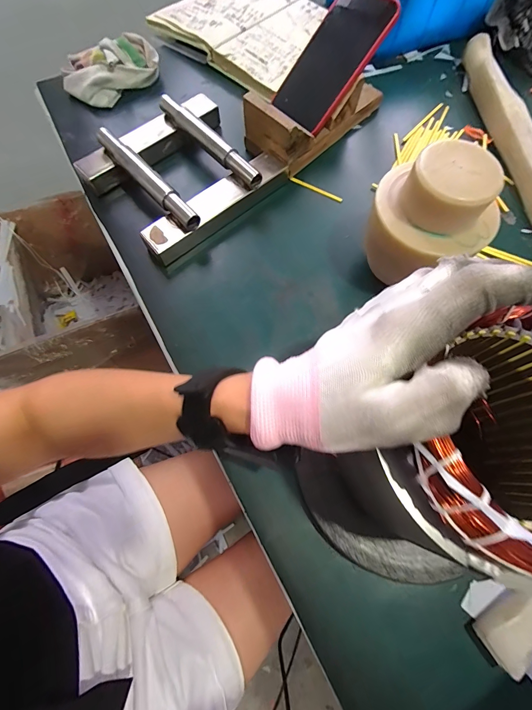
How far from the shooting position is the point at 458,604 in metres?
0.273

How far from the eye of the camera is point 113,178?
399mm

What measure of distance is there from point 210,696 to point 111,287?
935 mm

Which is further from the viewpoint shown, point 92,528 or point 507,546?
point 92,528

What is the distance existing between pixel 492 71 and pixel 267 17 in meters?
0.345

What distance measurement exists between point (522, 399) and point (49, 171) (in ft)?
4.583

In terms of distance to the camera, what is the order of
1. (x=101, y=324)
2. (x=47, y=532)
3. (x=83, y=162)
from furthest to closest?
1. (x=101, y=324)
2. (x=47, y=532)
3. (x=83, y=162)

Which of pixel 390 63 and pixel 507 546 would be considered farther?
pixel 390 63

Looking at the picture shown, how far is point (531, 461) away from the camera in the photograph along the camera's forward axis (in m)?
0.224

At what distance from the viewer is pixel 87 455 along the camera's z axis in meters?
0.267

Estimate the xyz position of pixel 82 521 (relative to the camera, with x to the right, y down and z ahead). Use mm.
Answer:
(-238, 216, 438)

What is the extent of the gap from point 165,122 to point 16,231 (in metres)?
0.597

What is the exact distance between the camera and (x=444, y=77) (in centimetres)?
48.4

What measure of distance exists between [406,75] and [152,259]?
493mm

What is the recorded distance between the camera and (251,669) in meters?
0.423

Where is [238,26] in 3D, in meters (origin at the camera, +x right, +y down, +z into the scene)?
(-0.041, -0.501, 0.479)

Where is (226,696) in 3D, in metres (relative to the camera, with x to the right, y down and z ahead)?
(-0.045, 0.392, 0.392)

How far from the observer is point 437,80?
1.576 ft

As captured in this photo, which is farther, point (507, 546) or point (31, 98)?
point (31, 98)

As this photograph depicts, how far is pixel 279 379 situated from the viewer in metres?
0.183

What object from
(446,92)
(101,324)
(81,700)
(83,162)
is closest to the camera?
(81,700)

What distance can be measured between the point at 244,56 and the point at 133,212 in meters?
0.292

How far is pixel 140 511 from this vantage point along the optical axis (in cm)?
45.1
